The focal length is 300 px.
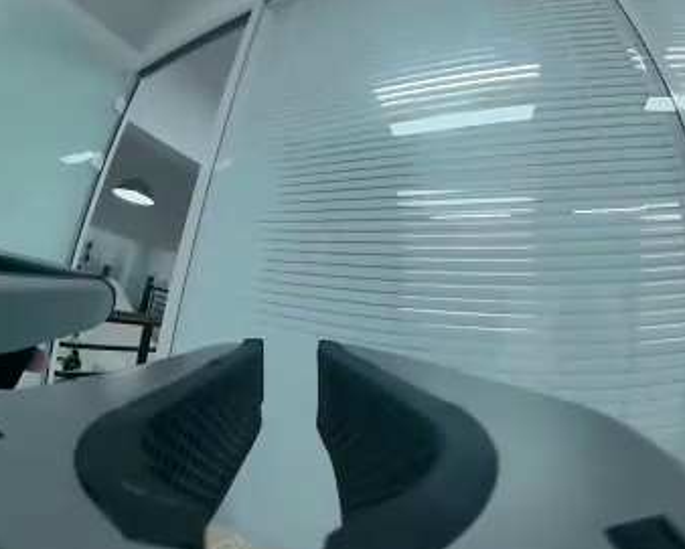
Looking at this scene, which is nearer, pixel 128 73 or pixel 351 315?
pixel 351 315

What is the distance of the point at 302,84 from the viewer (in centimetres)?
72.1

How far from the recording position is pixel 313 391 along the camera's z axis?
1.908 feet

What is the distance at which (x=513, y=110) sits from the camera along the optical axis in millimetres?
507

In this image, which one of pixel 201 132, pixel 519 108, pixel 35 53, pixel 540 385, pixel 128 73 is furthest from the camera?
pixel 201 132

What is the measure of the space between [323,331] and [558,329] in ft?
1.286

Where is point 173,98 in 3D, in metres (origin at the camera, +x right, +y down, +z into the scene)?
(-1.012, -1.027, 1.442)

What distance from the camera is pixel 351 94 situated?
25.77 inches

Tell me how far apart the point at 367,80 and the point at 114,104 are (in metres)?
1.379

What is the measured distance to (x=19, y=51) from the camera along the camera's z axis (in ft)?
2.009

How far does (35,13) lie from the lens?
1.945 feet

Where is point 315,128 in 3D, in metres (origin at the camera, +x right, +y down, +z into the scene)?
(-0.060, -0.350, 0.680)

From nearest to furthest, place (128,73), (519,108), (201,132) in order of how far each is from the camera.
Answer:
(519,108) < (128,73) < (201,132)

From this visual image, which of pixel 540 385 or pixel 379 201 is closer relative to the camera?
pixel 540 385

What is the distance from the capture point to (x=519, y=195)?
49.3cm

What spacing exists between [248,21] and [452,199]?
3.611 feet

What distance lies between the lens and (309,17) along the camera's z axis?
76.6 cm

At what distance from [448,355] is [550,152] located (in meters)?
0.385

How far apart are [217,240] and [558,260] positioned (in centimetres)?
71.2

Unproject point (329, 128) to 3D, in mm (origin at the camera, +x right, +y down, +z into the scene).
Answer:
(-24, -339, 663)

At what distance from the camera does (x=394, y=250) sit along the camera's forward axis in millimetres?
568

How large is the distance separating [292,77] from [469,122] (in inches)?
20.23

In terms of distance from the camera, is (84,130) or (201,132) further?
(201,132)
